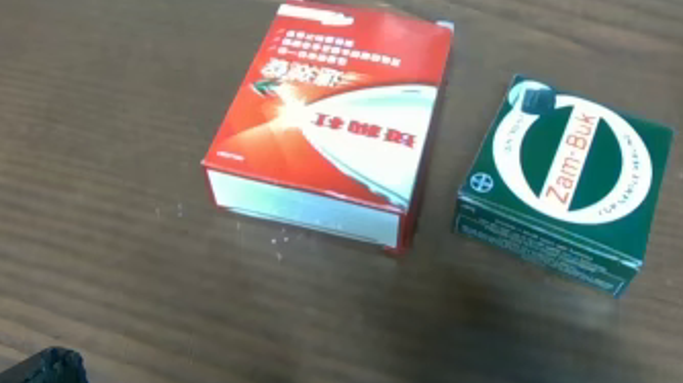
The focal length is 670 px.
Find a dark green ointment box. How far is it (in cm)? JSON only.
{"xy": [563, 177], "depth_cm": 22.7}
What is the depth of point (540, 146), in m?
0.234
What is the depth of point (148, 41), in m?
0.294
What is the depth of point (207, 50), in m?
0.292
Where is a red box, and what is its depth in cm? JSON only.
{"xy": [313, 160], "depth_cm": 22.3}
